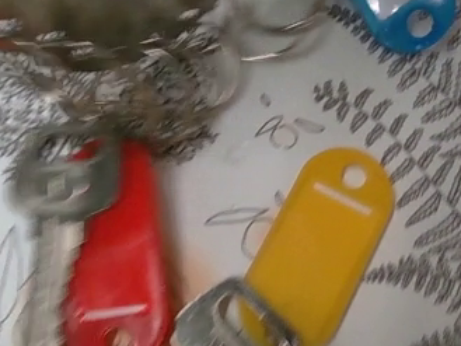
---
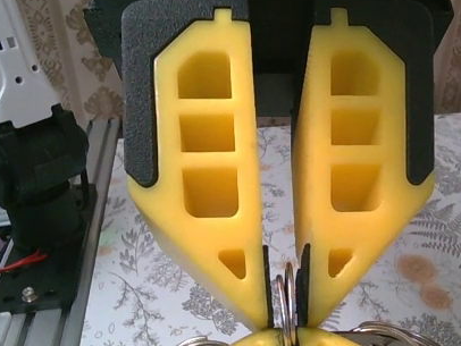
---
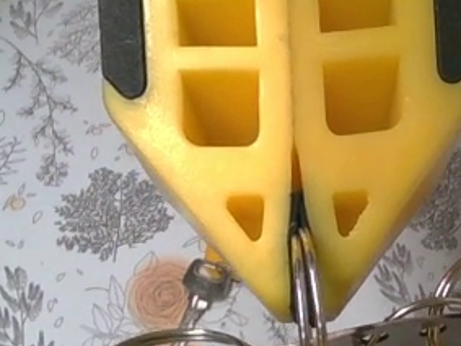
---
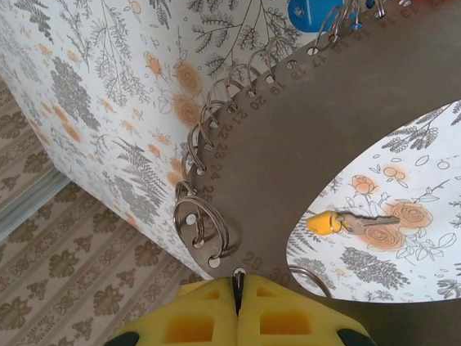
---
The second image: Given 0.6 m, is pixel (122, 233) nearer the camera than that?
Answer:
Yes.
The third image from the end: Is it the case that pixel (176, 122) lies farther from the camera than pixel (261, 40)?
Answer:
No.
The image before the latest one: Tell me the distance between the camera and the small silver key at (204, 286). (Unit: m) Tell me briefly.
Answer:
Depth: 0.345 m.
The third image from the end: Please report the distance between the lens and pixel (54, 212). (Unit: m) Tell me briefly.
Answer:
0.454 m.
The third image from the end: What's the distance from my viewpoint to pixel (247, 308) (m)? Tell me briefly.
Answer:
Estimated at 0.087 m.
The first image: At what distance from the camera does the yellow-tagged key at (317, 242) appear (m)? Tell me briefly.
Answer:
About 0.118 m.
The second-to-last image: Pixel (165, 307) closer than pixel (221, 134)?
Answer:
No.
